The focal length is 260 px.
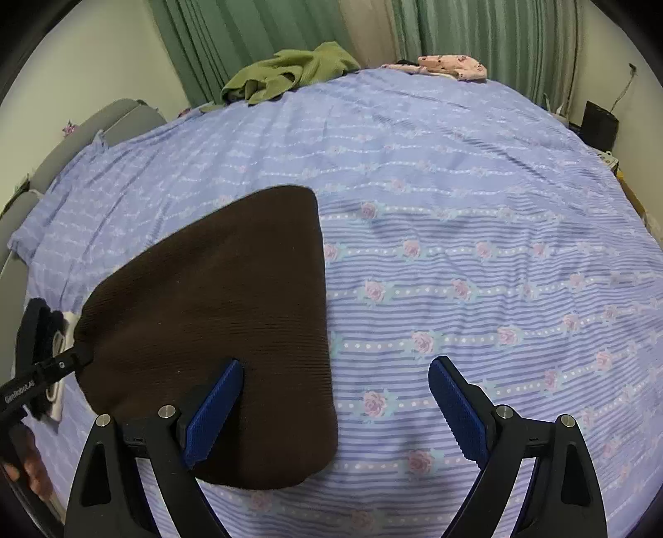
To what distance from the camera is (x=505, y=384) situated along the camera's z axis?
6.62 inches

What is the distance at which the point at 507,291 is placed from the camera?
0.212 m

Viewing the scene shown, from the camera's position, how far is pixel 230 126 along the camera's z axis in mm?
583

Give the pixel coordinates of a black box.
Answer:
[599, 123]

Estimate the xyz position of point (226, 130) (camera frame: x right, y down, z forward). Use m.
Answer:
(-0.294, -0.418, 0.559)

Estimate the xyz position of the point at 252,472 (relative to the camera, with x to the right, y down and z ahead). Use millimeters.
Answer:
(-39, 89, 93)

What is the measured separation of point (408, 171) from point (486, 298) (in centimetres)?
20.3

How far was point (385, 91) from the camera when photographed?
0.561 metres

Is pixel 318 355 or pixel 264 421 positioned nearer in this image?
pixel 264 421

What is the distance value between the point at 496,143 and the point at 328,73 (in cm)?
72.2

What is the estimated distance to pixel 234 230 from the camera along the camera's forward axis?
16.0 centimetres

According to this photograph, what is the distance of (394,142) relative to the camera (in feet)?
1.194

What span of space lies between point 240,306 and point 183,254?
6.5cm

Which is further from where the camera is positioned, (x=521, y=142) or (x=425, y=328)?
(x=521, y=142)

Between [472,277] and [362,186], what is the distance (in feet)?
0.581

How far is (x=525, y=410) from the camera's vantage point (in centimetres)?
15.1

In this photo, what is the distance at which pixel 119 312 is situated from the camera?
0.462 ft

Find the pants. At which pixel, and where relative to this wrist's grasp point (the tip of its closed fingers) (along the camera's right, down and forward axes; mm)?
[215, 310], offset (-69, -22, 4)

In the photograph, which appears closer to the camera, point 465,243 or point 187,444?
point 187,444
